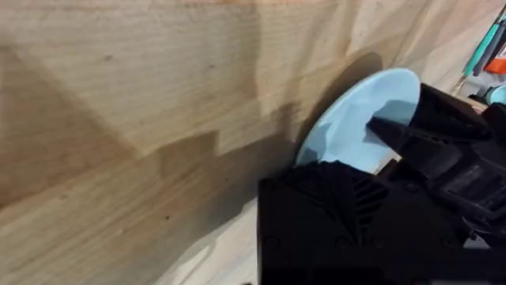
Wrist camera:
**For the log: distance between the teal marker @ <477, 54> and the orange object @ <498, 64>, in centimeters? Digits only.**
9.4

